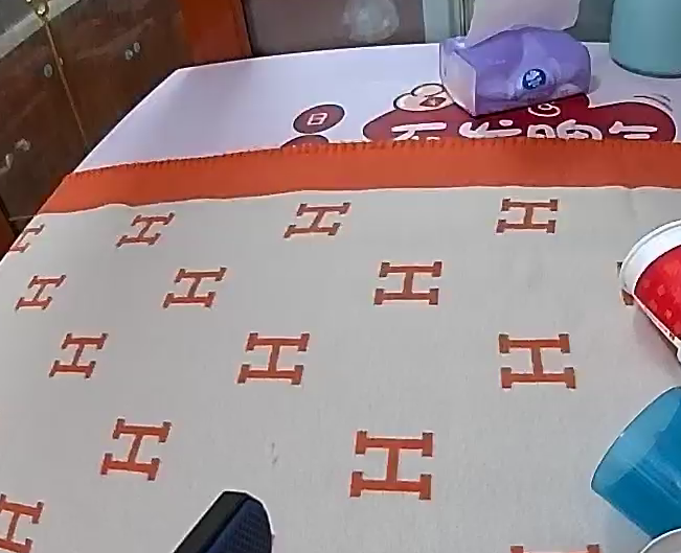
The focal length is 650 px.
Is the spot at x=580, y=160 nearer the camera than the spot at x=672, y=486, or is it the reverse?
Answer: the spot at x=672, y=486
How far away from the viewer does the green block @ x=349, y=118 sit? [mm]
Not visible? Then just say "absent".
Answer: absent
what depth is the teal canister @ x=657, y=12 at
[mm]
Not visible? Then just say "absent".
Answer: 591 mm
Depth reading at the spot at x=292, y=85? [mm]
Answer: 764 mm
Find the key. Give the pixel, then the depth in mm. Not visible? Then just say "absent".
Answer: absent
